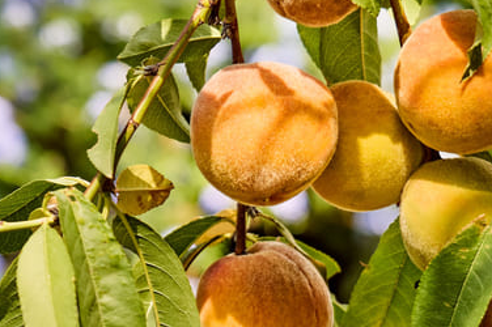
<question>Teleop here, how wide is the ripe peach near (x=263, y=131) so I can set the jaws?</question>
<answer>6.4 cm</answer>
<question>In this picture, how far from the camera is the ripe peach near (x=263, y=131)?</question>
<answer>77.9 cm</answer>
